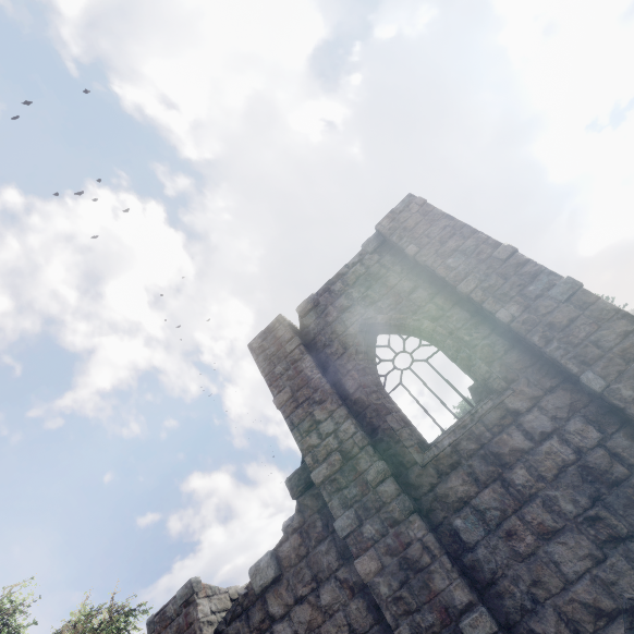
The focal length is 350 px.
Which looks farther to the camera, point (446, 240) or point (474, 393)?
point (474, 393)

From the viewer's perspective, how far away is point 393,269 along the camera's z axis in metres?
8.60

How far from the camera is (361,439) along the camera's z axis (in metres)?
6.67

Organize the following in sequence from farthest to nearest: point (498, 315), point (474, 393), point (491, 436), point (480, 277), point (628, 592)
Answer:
point (474, 393) → point (480, 277) → point (498, 315) → point (491, 436) → point (628, 592)

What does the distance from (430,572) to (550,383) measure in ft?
11.7

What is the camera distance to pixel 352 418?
7.03 m

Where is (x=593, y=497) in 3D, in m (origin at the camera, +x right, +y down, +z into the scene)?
(3.95, 2.57, 4.94)

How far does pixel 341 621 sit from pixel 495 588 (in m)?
2.56

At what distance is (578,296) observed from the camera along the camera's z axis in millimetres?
5936

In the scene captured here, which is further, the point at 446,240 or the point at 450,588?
the point at 446,240

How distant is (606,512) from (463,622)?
2483mm

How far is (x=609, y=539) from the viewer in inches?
184

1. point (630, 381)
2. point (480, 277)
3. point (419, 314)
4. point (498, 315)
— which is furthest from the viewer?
point (419, 314)

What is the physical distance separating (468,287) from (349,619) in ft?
20.5

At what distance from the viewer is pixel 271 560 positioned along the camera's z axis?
6804mm

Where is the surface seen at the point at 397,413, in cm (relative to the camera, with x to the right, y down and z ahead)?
(165, 197, 714)

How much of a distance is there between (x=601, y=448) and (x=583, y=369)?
116cm

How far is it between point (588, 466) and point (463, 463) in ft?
5.73

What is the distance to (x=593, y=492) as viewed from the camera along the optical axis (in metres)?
4.96

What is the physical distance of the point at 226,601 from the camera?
7.55 meters

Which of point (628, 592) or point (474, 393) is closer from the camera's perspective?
point (628, 592)

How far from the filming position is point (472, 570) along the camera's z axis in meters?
5.24

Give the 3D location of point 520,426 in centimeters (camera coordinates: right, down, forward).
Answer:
(340, 182, 578)
